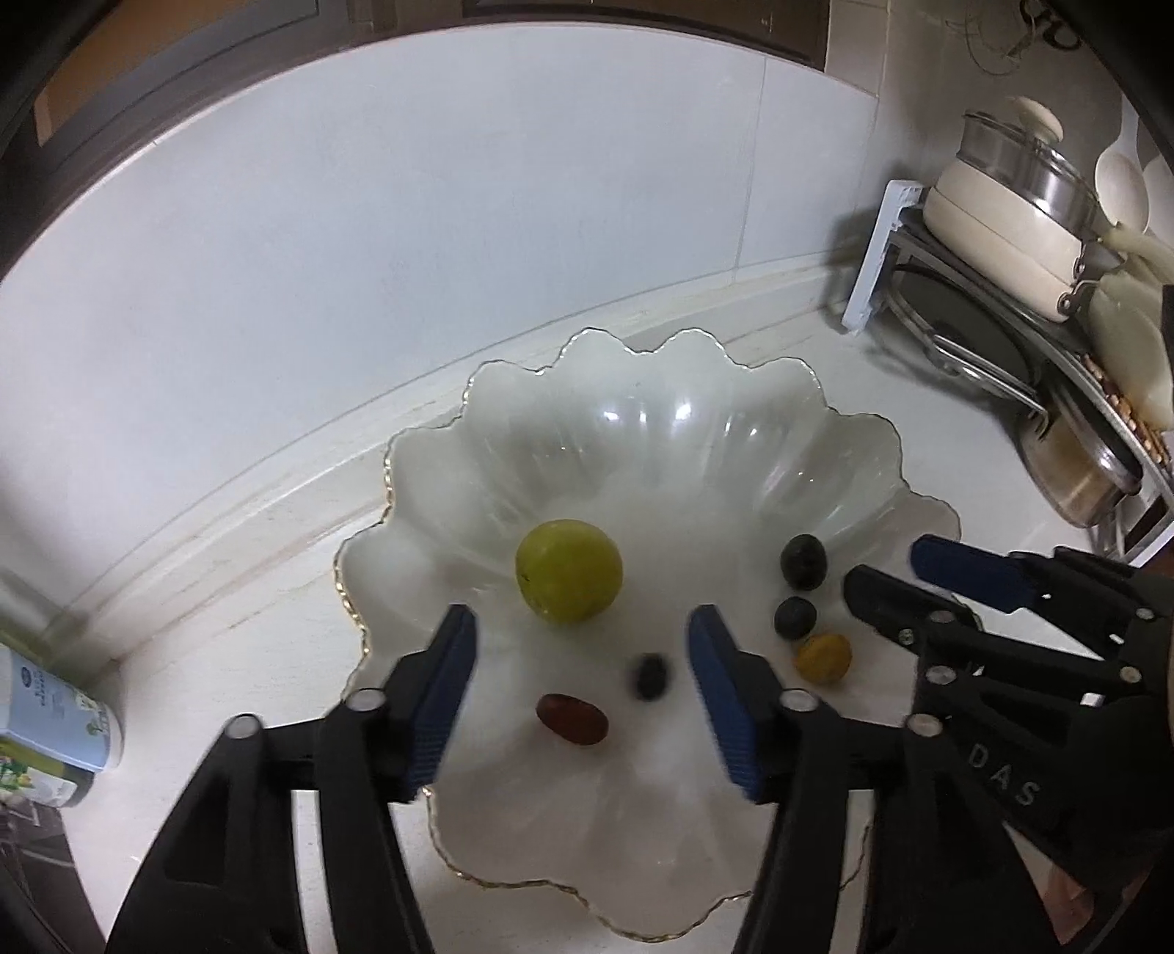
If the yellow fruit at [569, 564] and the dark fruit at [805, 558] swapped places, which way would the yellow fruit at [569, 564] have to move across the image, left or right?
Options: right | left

right

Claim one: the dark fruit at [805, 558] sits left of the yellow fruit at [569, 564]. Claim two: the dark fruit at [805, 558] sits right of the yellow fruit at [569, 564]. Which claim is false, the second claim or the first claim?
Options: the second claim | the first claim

the first claim

